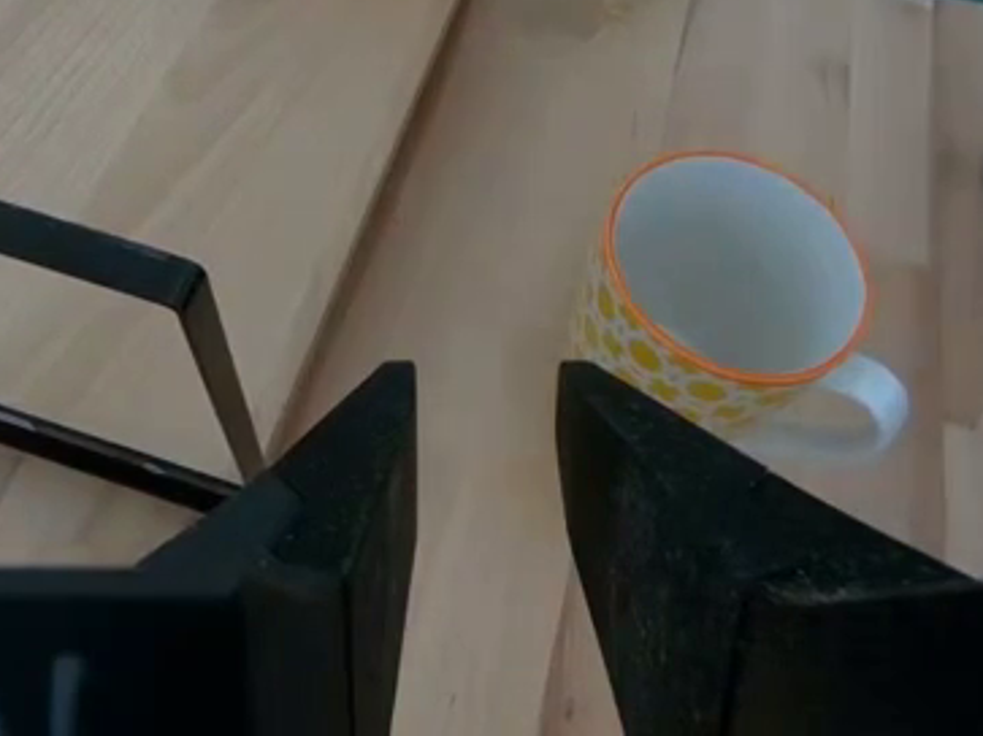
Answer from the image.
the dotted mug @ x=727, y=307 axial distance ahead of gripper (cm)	20
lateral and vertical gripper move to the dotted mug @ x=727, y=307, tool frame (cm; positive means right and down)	(+10, +7)
